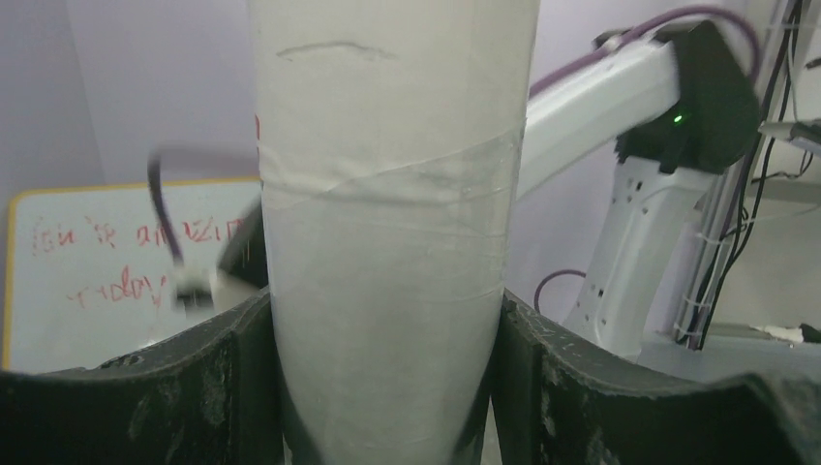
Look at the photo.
### What's the straight-line gap from fingertip to the white tube seen at column 391, row 77? Report lengths in m.
0.087

